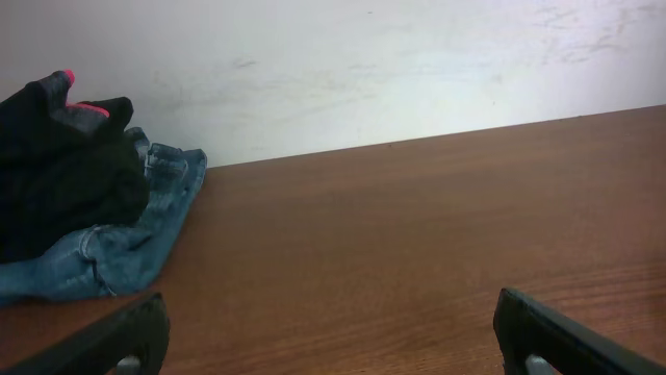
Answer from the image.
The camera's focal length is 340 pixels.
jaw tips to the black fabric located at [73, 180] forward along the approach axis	24 centimeters
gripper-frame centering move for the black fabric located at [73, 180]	27 centimeters to the left / 7 centimeters down
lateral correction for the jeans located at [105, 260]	23 centimeters to the left
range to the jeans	33 centimeters
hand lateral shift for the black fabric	27 centimeters to the left
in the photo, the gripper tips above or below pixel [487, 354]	above
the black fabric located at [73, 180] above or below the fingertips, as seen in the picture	above
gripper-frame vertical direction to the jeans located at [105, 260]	down
